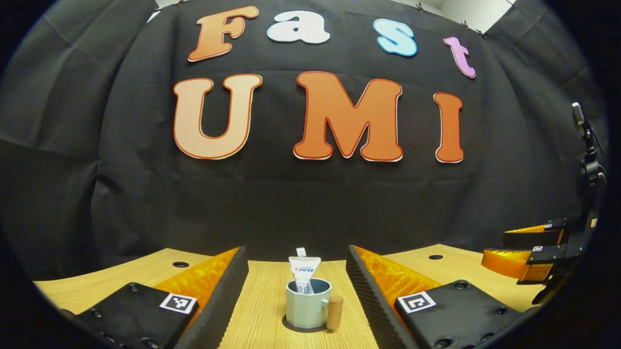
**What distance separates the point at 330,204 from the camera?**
67.9 cm from the camera.

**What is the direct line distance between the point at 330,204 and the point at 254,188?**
Looks like 25.4 cm.

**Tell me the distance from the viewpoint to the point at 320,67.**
Roughly 64.3 cm.

